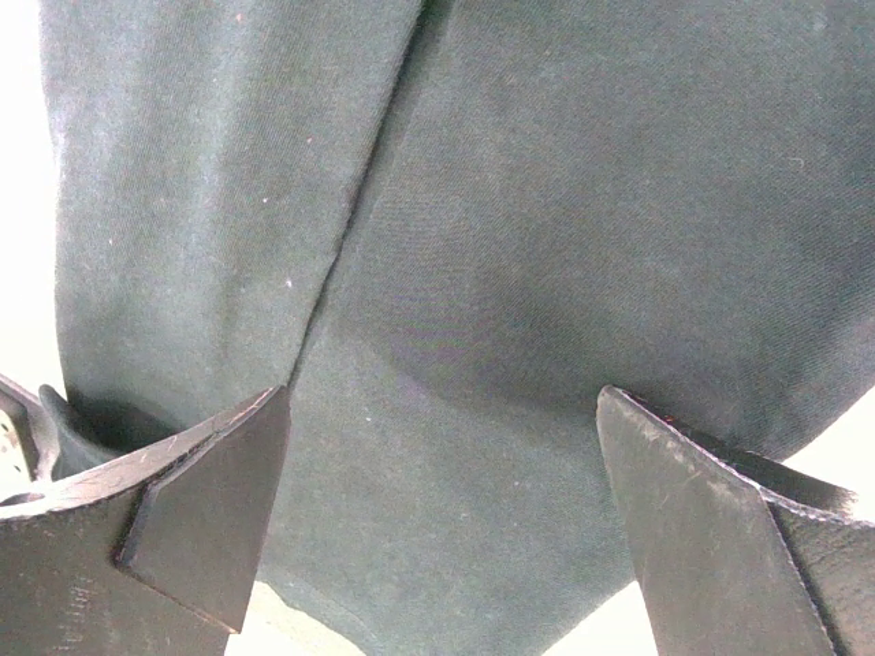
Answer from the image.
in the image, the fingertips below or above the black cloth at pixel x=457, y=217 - below
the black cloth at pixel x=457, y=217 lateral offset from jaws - 0.4 cm right
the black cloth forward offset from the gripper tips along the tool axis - 2.8 cm
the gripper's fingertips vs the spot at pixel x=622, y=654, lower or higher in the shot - higher
